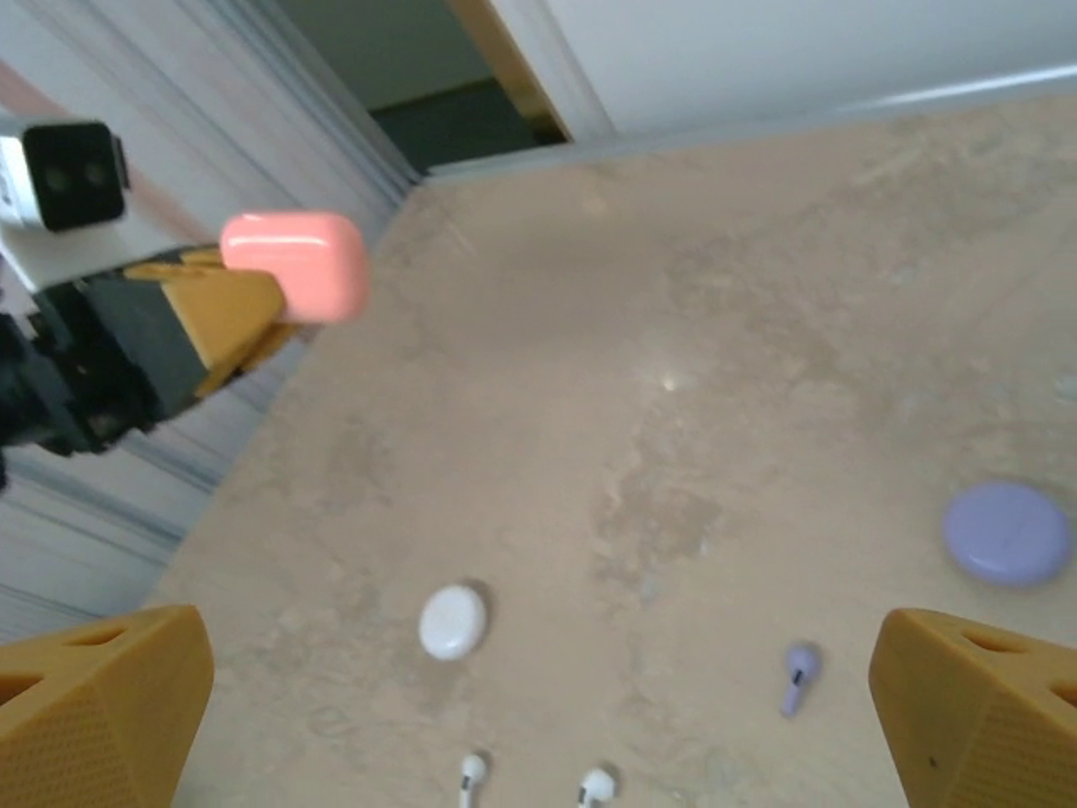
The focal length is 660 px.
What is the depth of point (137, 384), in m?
0.274
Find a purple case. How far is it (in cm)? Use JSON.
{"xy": [1007, 532], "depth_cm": 30.0}
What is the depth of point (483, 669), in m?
0.432
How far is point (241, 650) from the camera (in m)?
0.568
